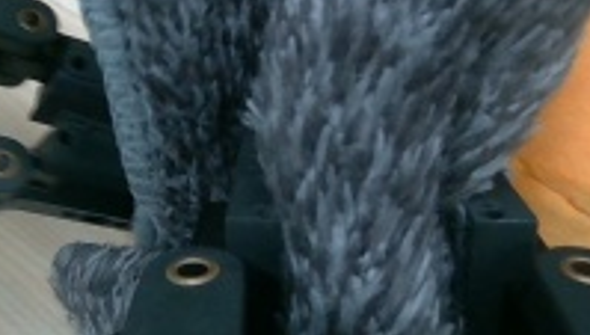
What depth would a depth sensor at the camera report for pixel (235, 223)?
~0.075 m.
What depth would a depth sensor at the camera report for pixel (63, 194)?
~0.123 m.
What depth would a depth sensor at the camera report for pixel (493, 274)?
~0.076 m.
